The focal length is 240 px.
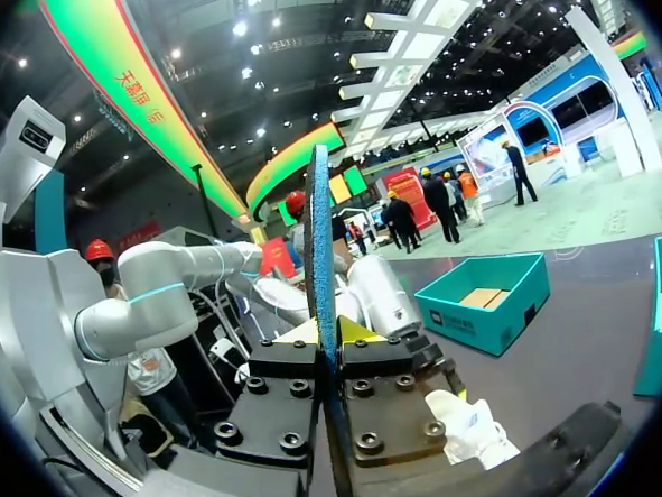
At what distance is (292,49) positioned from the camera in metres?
4.295

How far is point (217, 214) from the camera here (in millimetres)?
7363

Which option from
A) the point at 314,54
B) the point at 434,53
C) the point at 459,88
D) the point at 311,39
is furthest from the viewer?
the point at 459,88

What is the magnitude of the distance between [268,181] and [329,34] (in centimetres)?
498.8

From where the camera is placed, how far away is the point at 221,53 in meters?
3.622

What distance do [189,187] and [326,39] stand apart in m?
6.080

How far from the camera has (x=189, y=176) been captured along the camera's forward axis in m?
6.224

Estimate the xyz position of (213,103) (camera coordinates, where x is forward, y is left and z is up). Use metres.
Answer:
(4.891, 3.148, 3.778)

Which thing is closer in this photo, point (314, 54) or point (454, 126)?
point (314, 54)

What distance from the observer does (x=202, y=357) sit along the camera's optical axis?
67.58 inches

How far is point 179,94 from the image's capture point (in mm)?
4084

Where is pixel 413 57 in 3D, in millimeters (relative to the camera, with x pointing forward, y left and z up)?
(5151, -2548, 5702)

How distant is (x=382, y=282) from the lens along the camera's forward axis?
0.468 m

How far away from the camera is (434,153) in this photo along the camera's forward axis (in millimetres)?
7993

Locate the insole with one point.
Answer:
(319,231)

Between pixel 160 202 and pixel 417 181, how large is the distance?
27.913 feet

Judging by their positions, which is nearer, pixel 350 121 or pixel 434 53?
pixel 434 53

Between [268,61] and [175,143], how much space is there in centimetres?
322.0
